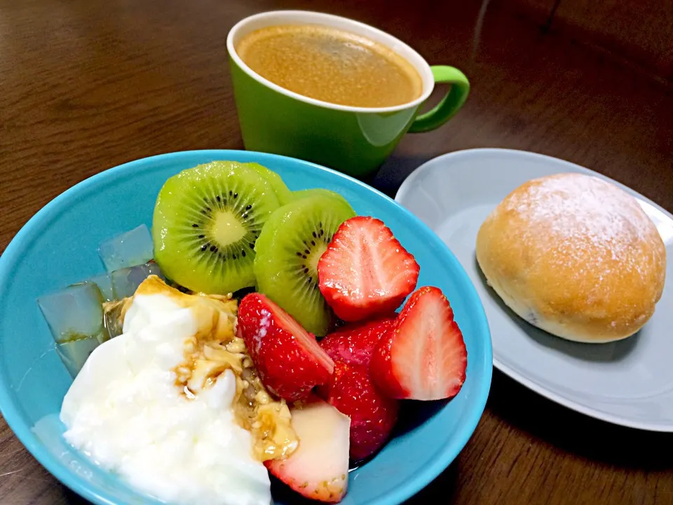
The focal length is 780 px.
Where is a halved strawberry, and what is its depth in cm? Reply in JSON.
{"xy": [421, 351], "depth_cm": 26.2}
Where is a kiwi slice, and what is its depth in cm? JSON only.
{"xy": [298, 256], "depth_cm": 28.3}
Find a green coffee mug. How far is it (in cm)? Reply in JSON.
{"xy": [327, 120], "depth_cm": 32.6}
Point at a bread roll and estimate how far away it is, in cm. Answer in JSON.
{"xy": [573, 257], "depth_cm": 32.9}
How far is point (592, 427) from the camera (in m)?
0.303
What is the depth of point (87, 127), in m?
0.370
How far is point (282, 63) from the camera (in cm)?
36.0
